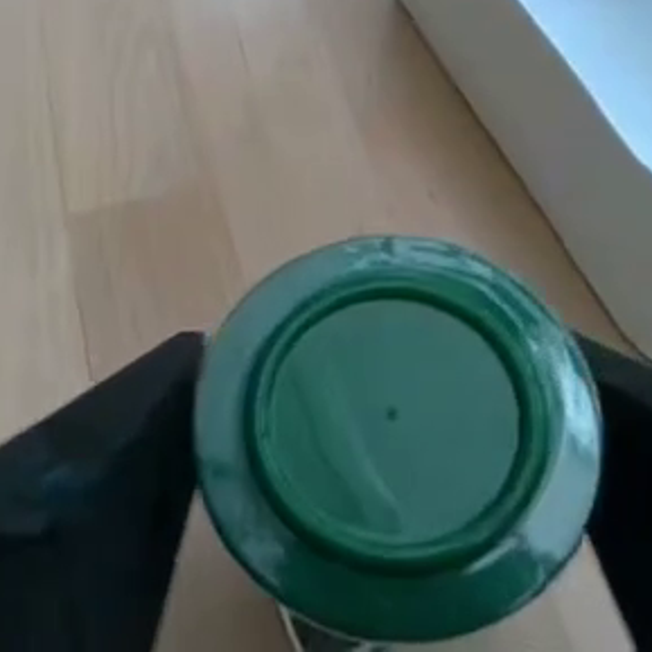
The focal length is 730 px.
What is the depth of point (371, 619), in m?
0.071
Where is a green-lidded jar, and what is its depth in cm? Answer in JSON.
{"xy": [398, 418], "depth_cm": 7.8}
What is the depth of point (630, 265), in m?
0.172
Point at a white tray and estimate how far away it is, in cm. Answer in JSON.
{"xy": [644, 75], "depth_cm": 23.1}
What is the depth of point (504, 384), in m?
0.078
